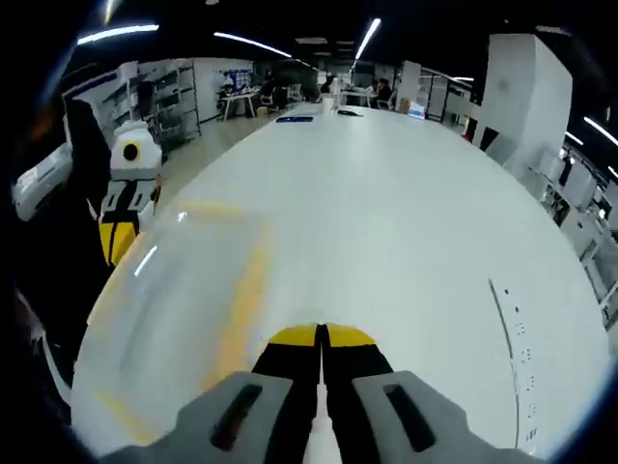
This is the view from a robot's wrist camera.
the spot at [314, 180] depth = 26.7 cm
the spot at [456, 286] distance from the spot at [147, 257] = 39.4 cm
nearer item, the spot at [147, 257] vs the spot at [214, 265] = The spot at [214, 265]
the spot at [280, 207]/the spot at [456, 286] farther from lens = The spot at [280, 207]
